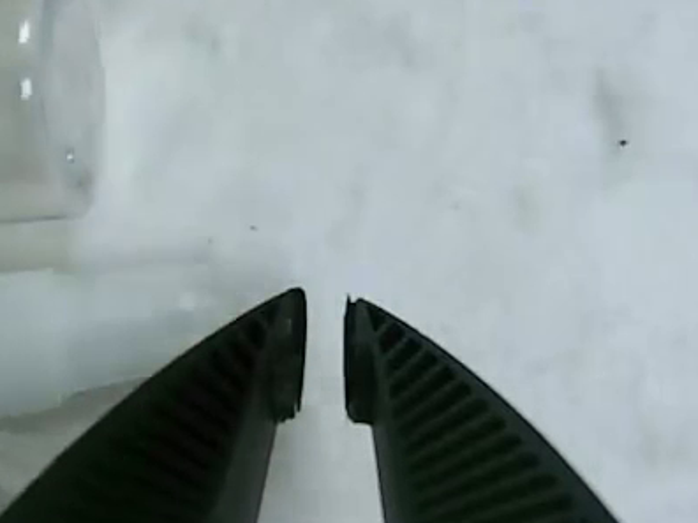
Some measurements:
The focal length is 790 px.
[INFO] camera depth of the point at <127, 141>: 17 cm
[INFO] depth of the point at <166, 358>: 16 cm
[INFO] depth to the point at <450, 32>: 18 cm
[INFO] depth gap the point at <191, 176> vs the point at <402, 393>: 6 cm
